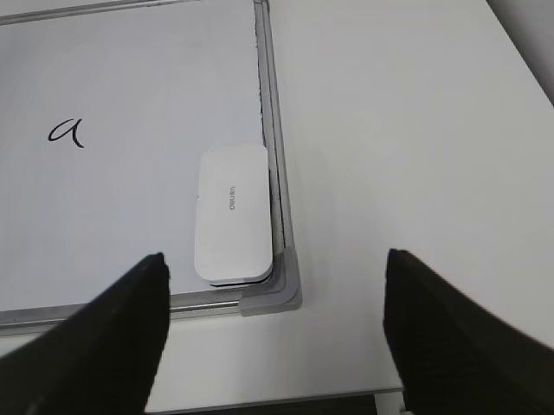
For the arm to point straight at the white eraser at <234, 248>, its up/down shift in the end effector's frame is 9.9 cm down.
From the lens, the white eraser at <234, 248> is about 32.2 cm away.
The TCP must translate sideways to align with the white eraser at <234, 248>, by 2.8 cm to the left.
